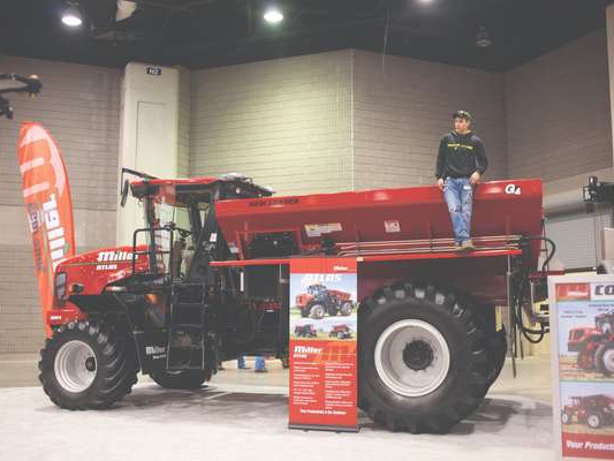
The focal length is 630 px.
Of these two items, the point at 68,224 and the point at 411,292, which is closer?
the point at 411,292

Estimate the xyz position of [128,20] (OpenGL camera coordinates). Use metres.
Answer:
(-4.18, 4.92, -14.89)

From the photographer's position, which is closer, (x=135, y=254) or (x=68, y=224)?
(x=135, y=254)

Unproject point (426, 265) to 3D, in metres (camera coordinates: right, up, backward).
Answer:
(1.30, -0.38, -6.89)

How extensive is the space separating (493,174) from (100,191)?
1043 cm

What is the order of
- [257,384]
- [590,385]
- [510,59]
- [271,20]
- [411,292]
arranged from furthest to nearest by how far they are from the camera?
[510,59] → [271,20] → [257,384] → [411,292] → [590,385]

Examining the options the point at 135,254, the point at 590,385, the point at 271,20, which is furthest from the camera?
the point at 271,20

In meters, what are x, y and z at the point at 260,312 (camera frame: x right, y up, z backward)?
(-0.61, -1.09, -8.41)

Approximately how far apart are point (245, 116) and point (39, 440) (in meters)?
11.5

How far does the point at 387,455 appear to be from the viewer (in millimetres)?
5402

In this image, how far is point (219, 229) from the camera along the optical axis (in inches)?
316

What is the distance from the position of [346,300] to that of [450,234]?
136cm

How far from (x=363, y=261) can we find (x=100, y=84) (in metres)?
12.9

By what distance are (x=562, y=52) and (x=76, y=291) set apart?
13016 mm

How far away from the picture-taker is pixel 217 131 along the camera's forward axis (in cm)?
1679

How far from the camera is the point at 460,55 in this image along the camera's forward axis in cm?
1636

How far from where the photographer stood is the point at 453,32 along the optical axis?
15295mm

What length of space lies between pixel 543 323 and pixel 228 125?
11617mm

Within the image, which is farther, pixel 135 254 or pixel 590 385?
pixel 135 254

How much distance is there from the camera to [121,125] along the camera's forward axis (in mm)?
16825

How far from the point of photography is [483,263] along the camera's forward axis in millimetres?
6666

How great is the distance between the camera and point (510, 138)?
55.8 ft

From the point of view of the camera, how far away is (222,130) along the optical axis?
16.7 m
